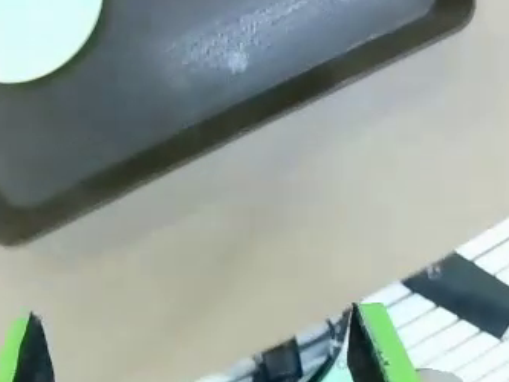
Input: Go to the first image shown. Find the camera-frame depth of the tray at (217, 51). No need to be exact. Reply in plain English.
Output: It's roughly 37 cm from the lens.
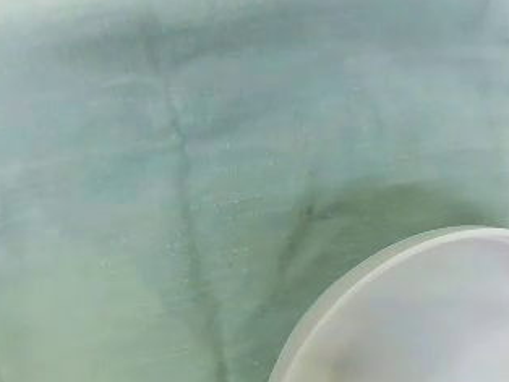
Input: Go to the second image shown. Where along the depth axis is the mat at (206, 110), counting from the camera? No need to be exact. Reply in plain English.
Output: Roughly 18 cm from the viewpoint.
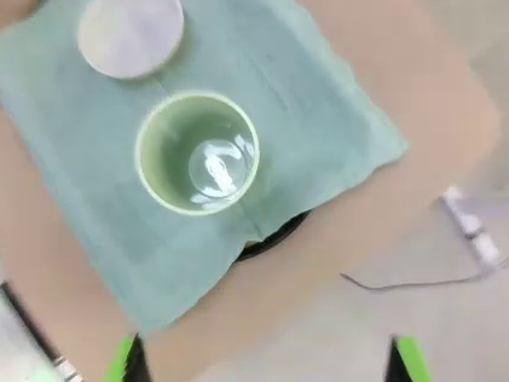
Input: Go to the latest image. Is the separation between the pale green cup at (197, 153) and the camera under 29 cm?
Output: no
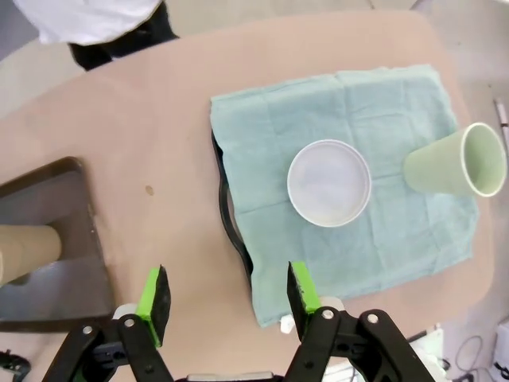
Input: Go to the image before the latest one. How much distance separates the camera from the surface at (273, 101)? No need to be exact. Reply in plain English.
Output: I'd estimate 46 cm.
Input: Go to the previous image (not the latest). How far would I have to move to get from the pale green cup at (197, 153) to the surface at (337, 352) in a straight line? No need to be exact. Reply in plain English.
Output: ~106 cm
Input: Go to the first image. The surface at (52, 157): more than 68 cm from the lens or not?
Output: no
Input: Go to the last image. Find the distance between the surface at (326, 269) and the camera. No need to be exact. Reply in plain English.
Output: 41 cm, roughly.
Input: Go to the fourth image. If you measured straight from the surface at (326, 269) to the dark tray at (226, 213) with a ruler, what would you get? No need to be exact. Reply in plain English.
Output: I'd say 17 cm.
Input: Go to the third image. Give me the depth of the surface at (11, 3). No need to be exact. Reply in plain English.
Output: Around 49 cm.
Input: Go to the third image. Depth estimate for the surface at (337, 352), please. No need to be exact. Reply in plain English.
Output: Depth: 131 cm.
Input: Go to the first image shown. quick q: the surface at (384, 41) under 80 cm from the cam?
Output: yes
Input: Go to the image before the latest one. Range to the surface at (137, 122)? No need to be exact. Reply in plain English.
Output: Approximately 47 cm.
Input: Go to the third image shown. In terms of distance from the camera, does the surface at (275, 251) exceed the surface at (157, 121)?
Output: yes
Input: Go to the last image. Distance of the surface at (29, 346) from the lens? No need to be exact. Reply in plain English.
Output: Its depth is about 42 cm.
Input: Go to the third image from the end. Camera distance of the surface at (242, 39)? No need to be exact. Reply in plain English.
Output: Looks like 17 cm.
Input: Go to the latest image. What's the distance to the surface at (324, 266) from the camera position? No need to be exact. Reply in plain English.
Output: Close to 41 cm.
